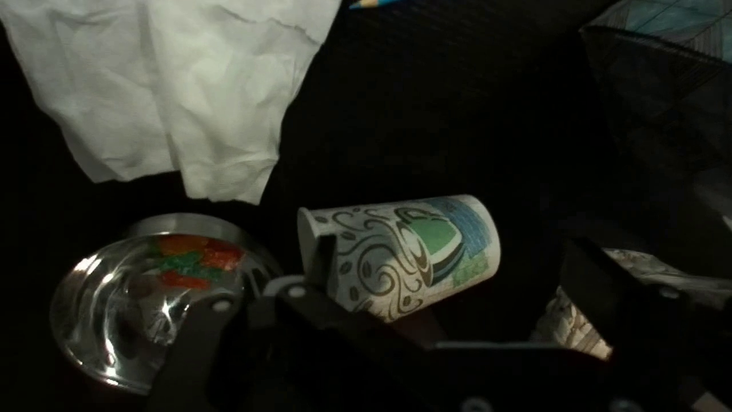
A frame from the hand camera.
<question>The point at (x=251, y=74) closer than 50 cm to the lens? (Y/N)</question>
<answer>Y</answer>
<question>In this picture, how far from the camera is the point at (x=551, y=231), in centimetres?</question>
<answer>34.7 cm</answer>
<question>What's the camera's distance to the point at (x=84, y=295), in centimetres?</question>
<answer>21.0 cm</answer>
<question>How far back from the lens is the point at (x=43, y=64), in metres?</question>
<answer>0.199 m</answer>
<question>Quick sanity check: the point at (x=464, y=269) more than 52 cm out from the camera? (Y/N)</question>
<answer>N</answer>
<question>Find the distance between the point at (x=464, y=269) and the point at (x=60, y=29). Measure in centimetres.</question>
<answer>23.9 cm</answer>
